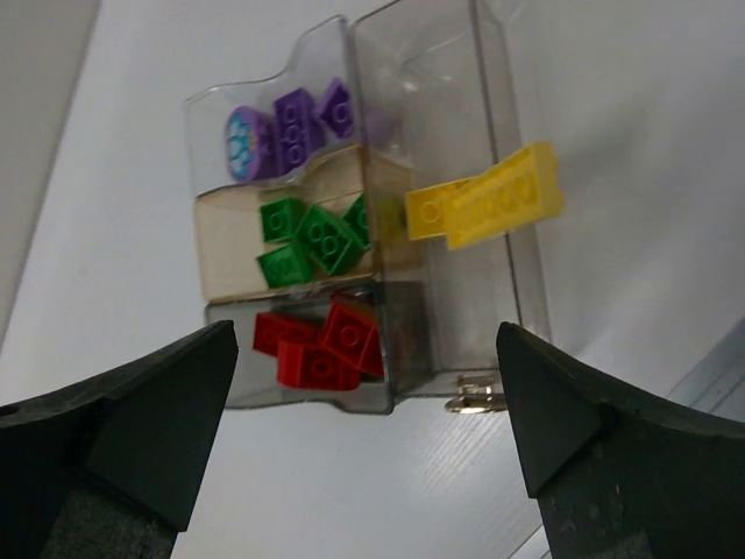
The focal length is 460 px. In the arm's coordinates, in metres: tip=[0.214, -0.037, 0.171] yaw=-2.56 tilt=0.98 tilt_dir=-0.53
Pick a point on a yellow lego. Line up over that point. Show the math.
Yellow lego: pixel (518, 192)
Spot straight below the gripper: (513, 301)
Offset right in the image ≈ 0.024 m
Offset up in the image ≈ 0.055 m
Image right, in the arm's axes = (cos(yaw), sin(yaw)) = (cos(-2.56), sin(-2.56)) = (-0.836, -0.549)
Image up, in the arm's axes = (-sin(yaw), cos(yaw)) = (0.549, -0.836)
Move = offset right × image right + offset up × image up = 0.024 × (-0.836, -0.549) + 0.055 × (0.549, -0.836) = (0.010, -0.059) m
Target = tip + move = (0.214, -0.037) + (0.010, -0.059) = (0.224, -0.096) m
Length of the move = √(0.010² + (-0.059)²) = 0.060 m
Lined up before moving (within 0.02 m)? 0.060 ≥ 0.02, so no
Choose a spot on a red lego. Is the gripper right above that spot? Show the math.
Red lego: pixel (306, 366)
Spot straight below the gripper: (513, 301)
Offset right in the image ≈ -0.134 m
Offset up in the image ≈ -0.051 m
Image right, in the arm's axes = (cos(yaw), sin(yaw)) = (cos(-2.56), sin(-2.56)) = (-0.836, -0.549)
Image up, in the arm's axes = (-sin(yaw), cos(yaw)) = (0.549, -0.836)
Move = offset right × image right + offset up × image up = -0.134 × (-0.836, -0.549) + (-0.051) × (0.549, -0.836) = (0.084, 0.116) m
Target = tip + move = (0.214, -0.037) + (0.084, 0.116) = (0.298, 0.079) m
Length of the move = √(0.084² + 0.116²) = 0.143 m
Lined up (within 0.02 m)? 0.143 ≥ 0.02, so no
